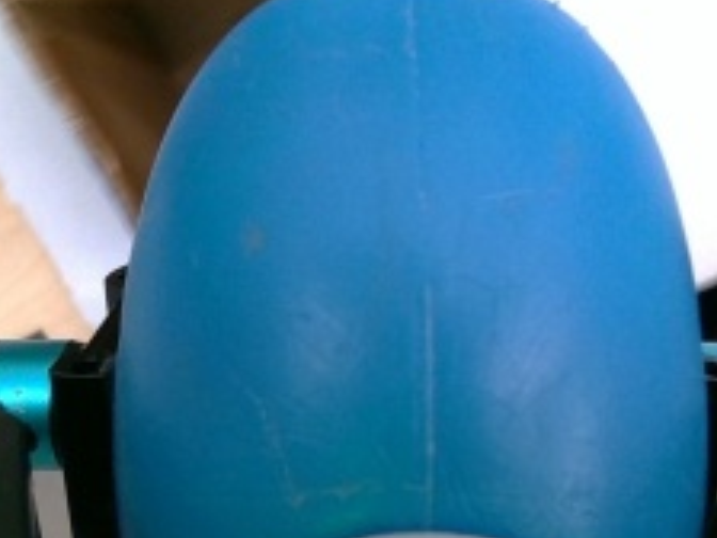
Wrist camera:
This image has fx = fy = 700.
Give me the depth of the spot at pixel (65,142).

413 millimetres

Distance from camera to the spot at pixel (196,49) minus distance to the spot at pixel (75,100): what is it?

132 millimetres

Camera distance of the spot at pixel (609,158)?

75 millimetres

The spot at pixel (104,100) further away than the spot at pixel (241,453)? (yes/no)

yes

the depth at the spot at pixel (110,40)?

329 millimetres

